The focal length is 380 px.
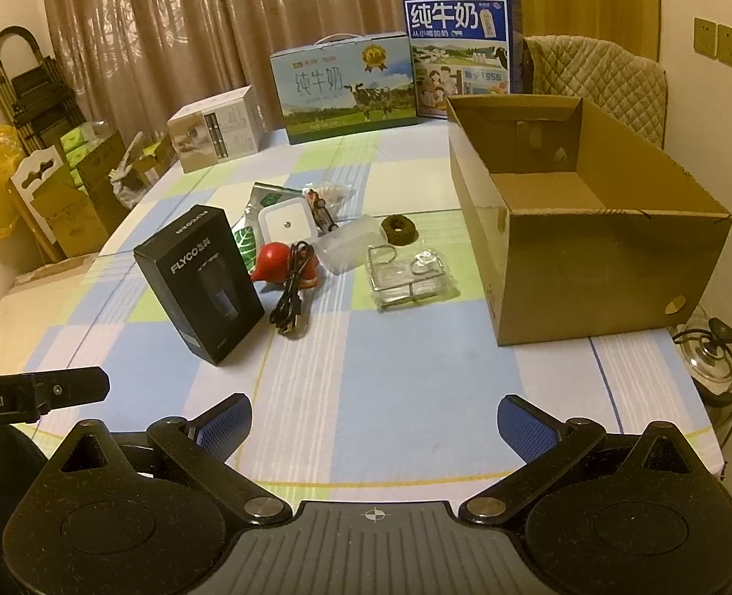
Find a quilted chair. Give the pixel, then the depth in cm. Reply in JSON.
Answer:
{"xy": [599, 91], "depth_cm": 66.8}

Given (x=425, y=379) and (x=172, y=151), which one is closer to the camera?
(x=425, y=379)

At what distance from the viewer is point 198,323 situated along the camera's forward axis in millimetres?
311

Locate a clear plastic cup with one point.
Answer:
(351, 244)

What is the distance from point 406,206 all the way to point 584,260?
29.9 centimetres

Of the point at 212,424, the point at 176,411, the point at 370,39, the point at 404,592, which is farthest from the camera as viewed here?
the point at 370,39

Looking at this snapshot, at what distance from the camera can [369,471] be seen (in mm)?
251

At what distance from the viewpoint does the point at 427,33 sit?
0.63 m

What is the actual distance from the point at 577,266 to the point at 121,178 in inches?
56.04

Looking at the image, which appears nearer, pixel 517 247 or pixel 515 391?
pixel 517 247

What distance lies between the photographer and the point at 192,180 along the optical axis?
717 mm

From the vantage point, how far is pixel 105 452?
0.205ft

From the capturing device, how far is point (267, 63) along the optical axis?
4.664 feet

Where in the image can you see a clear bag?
[410,276]

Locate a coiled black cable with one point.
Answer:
[291,296]

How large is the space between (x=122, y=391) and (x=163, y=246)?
178mm

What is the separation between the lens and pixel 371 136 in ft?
2.37

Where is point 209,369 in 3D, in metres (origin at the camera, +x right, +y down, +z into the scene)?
(-0.152, 0.069, 0.342)

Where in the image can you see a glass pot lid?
(715, 357)

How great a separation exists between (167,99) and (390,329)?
71.24 inches

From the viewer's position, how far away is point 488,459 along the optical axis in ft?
0.79

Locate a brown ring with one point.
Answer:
(399,229)

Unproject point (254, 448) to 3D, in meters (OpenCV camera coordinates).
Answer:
(-0.089, 0.118, 0.274)
